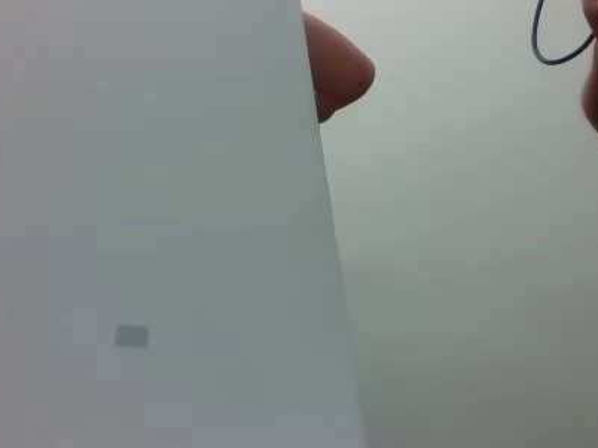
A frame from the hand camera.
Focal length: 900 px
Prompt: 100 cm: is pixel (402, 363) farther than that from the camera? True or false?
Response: true

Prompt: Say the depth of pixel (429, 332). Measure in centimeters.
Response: 180.1 cm

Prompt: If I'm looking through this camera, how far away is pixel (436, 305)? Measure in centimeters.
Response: 179.8 cm

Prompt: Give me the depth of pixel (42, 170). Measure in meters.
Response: 0.823 m

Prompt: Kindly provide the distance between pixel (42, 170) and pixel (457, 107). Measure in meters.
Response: 1.126 m

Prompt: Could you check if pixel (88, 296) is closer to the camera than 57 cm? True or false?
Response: false

